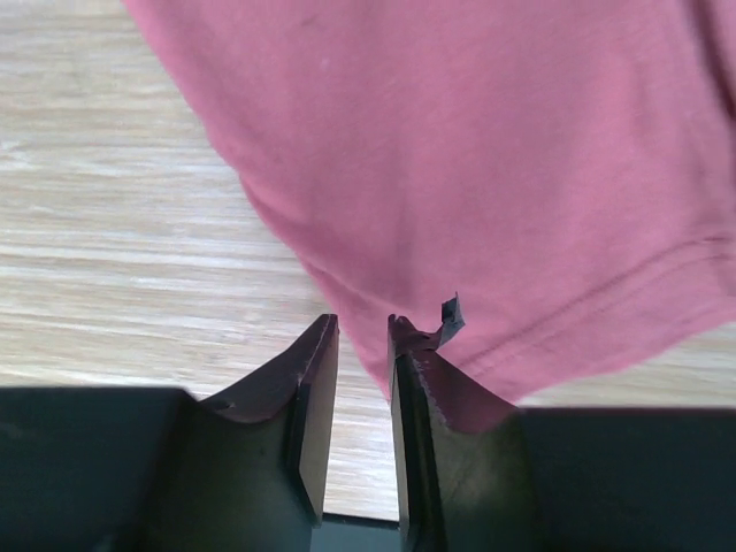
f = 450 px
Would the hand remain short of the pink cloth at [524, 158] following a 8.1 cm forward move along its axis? No.
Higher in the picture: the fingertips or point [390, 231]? Point [390, 231].
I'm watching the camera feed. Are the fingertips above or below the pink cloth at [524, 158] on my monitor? Below.
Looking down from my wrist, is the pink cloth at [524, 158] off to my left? No.
